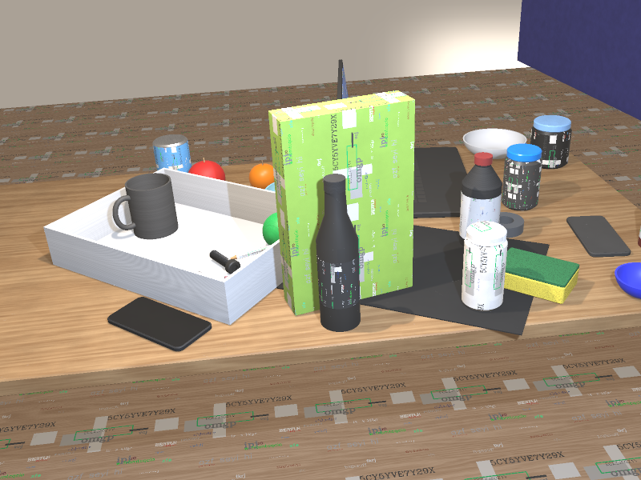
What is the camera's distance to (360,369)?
2417 millimetres

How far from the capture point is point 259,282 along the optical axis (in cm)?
109.6

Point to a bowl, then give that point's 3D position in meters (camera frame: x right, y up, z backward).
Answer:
[492, 141], at (0.406, 0.234, -1.660)

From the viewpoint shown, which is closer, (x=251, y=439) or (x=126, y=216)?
(x=126, y=216)

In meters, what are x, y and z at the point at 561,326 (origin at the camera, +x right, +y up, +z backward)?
(0.353, -0.127, -1.030)

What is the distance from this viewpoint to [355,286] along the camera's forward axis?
1003mm

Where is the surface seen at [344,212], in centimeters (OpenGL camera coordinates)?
(3.2, 3.8, -95.8)

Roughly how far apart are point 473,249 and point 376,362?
4.907 ft

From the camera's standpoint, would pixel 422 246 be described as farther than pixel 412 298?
Yes

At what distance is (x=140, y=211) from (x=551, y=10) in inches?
193.13

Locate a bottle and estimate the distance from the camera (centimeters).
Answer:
(480, 194), 117.1 centimeters

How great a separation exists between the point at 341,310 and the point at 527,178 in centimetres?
51.6

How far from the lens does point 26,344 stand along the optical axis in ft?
3.405

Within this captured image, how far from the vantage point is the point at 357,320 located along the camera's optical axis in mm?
1034

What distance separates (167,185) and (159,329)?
341mm

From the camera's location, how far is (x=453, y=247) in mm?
1232

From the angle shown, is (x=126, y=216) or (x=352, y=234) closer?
(x=352, y=234)

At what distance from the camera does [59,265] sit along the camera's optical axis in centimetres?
123.8

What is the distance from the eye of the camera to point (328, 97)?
5333 millimetres
